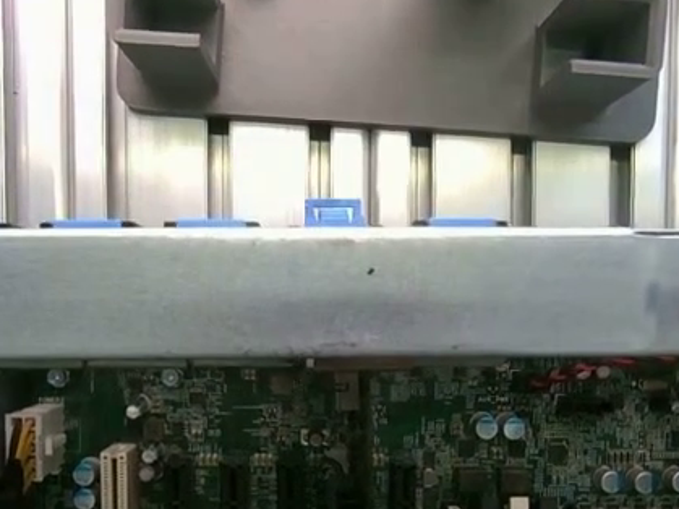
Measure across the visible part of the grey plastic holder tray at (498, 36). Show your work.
Real size ≈ 18.1 cm
Edge pixels: (114, 40), (663, 40)
Size in the image = 663 − 114 = 549 px
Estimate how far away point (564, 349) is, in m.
0.083
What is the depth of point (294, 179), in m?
0.251
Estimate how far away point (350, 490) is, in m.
0.234
